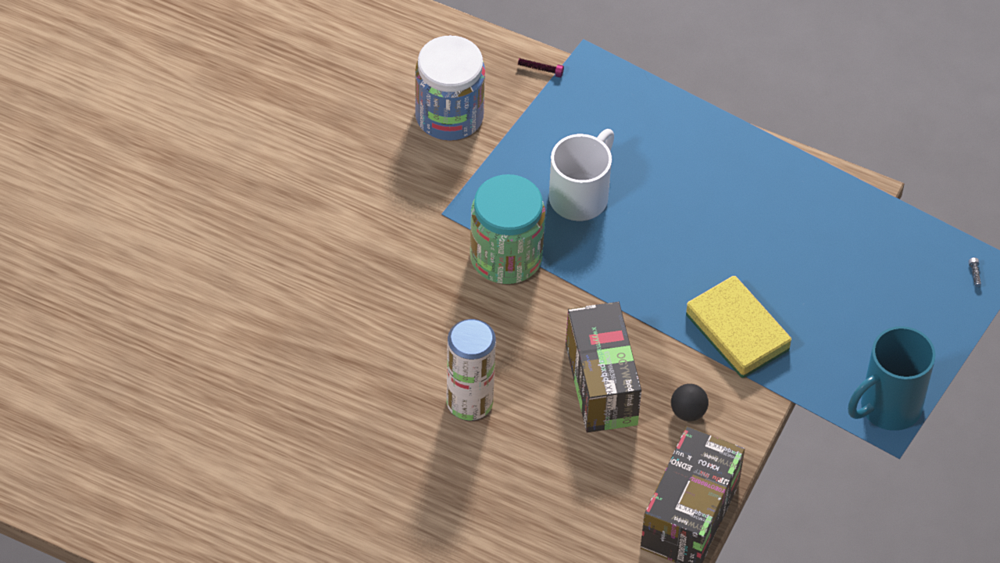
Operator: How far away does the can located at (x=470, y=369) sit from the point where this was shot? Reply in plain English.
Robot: From where the picture was taken, the can located at (x=470, y=369) is about 347 cm away.
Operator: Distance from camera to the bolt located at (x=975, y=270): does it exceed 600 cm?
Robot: no
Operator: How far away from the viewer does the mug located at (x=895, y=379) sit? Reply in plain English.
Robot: From the viewpoint of this photo, the mug located at (x=895, y=379) is 349 cm away.
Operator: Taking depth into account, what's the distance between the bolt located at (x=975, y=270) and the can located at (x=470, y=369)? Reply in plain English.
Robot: From the bolt located at (x=975, y=270) to the can located at (x=470, y=369) it is 63 cm.
